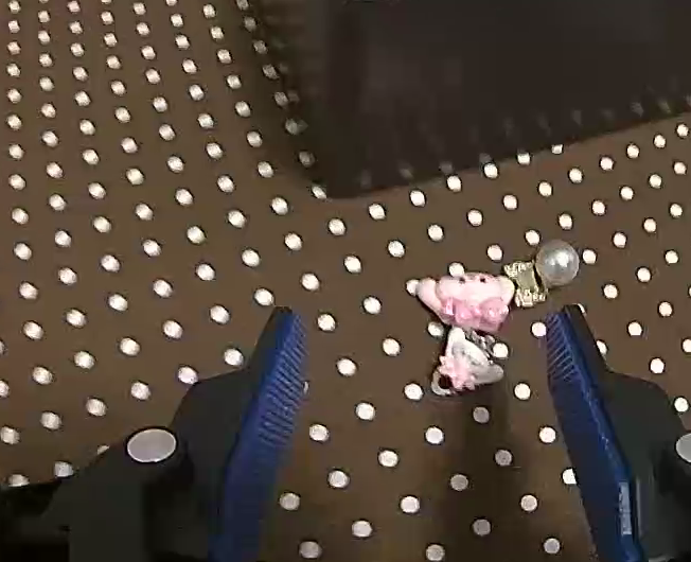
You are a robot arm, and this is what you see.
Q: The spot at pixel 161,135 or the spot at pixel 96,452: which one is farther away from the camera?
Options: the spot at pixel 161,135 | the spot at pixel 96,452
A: the spot at pixel 161,135
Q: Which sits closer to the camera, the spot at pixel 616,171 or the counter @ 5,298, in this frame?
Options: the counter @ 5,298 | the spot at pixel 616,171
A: the counter @ 5,298
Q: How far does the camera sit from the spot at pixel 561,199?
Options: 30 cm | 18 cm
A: 18 cm
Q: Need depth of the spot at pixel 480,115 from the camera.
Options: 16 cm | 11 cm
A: 16 cm
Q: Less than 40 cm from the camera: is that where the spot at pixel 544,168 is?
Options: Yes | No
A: Yes
